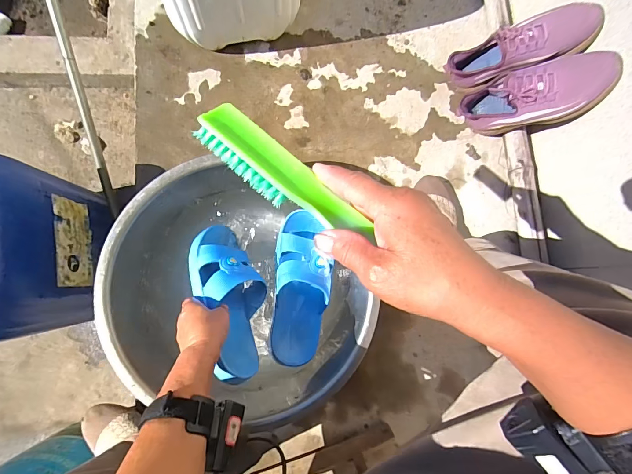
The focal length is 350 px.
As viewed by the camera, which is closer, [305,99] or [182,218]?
[182,218]

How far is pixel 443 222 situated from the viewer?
0.687ft

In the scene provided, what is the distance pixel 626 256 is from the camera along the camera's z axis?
54.3 centimetres

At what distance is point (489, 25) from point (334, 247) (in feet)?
2.502

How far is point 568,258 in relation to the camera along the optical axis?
2.121 ft

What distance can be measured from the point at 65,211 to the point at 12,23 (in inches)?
29.92

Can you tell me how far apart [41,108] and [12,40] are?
163 mm

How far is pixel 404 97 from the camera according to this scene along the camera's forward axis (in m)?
0.720

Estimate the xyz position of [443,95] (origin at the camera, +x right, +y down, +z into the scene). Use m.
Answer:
(0.269, -0.298, 0.733)

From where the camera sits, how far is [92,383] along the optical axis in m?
0.871

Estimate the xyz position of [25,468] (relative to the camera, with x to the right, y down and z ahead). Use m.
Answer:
(-0.520, 0.415, 0.623)

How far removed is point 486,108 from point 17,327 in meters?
0.902

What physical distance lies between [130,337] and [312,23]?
69.3 cm

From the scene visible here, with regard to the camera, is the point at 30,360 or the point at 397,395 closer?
the point at 397,395

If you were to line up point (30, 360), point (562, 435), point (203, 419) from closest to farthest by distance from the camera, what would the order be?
point (562, 435) → point (203, 419) → point (30, 360)

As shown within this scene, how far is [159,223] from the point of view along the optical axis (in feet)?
1.919

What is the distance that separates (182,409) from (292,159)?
0.270m

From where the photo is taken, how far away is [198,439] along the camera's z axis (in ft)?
1.108

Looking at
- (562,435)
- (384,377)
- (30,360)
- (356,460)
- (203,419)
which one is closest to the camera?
(562,435)

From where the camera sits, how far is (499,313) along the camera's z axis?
191mm

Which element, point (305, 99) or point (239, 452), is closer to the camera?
point (239, 452)

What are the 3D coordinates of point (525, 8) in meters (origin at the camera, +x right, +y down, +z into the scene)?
(0.426, -0.466, 0.708)

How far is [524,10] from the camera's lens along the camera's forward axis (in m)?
0.709
